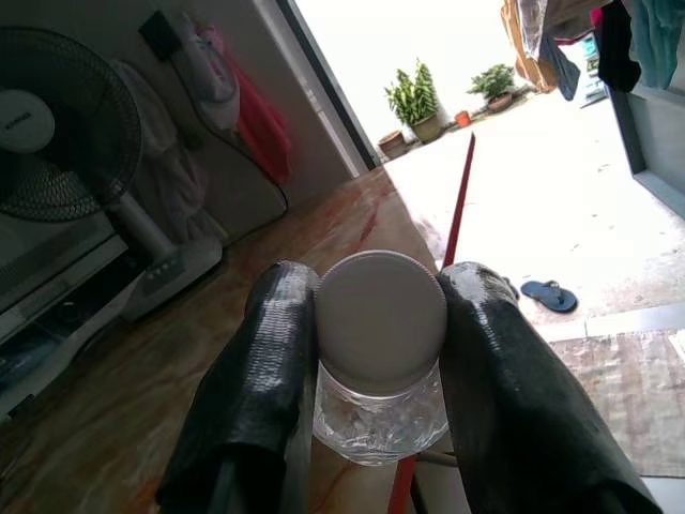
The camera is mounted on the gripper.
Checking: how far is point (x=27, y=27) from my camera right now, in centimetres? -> 75.9 centimetres
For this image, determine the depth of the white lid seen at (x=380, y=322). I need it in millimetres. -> 86 millimetres
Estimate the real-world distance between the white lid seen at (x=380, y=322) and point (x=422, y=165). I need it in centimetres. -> 69.2 centimetres
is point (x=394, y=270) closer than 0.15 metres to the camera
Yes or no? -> yes
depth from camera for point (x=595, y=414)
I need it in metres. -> 0.060 metres
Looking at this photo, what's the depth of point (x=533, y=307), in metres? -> 1.369 metres
